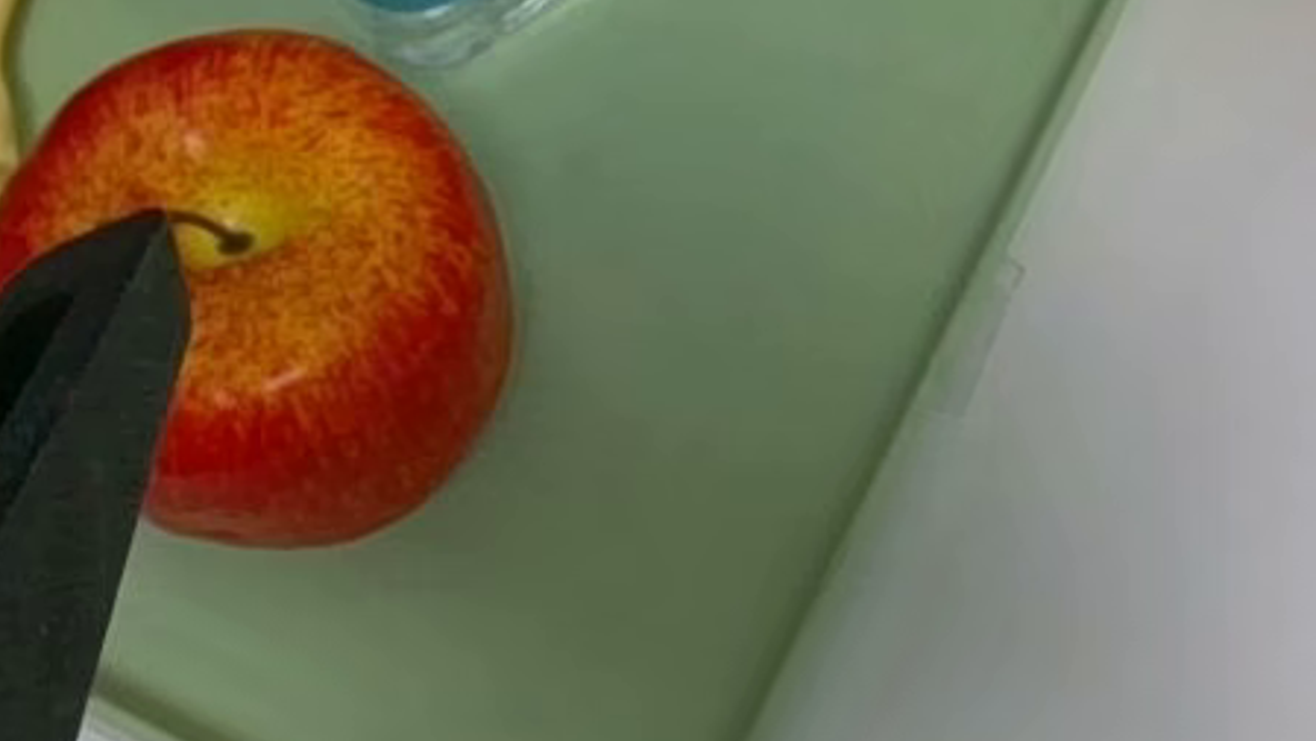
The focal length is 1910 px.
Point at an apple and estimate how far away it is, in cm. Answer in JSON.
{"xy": [241, 130], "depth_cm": 27.8}
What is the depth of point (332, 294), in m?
0.269
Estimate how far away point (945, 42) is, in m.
0.352
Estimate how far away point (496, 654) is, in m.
0.318
